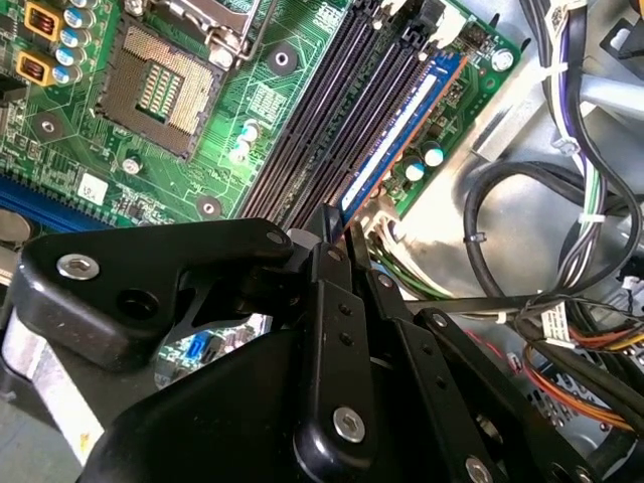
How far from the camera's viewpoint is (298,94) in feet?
0.536

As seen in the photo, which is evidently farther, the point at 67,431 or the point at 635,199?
the point at 635,199

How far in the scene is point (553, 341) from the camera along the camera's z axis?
16.3cm

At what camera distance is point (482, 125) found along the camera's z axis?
17.4cm

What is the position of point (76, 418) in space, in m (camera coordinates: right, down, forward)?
(-0.037, 0.027, 0.060)

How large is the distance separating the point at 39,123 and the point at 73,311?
15.0cm

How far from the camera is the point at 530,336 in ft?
0.551

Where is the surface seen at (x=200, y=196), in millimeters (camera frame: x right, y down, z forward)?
(-57, -21, 187)

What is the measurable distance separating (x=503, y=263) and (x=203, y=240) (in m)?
0.176

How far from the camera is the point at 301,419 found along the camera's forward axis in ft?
0.205

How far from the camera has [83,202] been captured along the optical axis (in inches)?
7.51

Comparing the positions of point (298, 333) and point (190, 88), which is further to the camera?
point (190, 88)

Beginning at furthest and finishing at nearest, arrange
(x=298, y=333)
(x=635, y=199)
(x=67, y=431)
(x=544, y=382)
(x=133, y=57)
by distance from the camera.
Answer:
(x=544, y=382)
(x=133, y=57)
(x=635, y=199)
(x=298, y=333)
(x=67, y=431)

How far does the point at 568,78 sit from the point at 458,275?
11.1cm

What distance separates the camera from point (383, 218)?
0.165 metres

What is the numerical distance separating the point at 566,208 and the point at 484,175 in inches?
1.97

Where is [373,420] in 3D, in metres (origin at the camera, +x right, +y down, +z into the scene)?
(0.009, 0.030, 0.066)

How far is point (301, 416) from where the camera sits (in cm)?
6.3

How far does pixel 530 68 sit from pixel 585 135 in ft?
0.141

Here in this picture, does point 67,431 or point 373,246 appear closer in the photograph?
point 67,431

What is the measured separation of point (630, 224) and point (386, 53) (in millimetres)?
107

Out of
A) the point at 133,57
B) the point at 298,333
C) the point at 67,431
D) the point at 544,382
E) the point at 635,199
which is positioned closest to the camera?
the point at 67,431

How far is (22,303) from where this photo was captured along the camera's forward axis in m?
0.064
